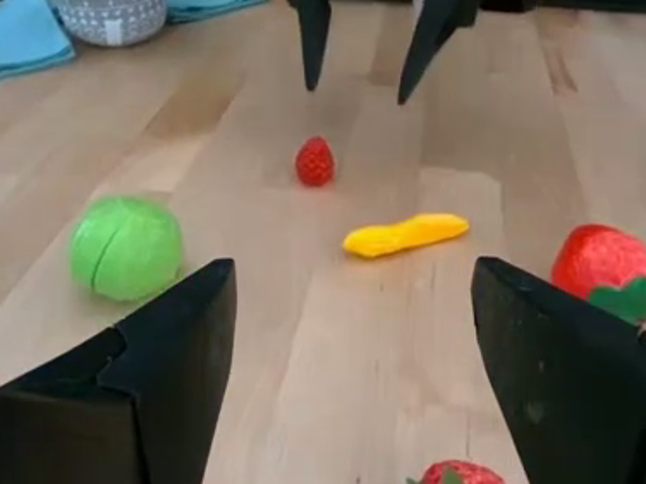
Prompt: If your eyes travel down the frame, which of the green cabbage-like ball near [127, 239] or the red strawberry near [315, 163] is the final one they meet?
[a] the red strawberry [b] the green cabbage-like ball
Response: [b]

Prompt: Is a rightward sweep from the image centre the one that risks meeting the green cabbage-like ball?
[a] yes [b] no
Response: [b]

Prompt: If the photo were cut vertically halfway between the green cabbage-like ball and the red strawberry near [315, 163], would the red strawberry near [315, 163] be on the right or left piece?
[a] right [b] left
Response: [a]

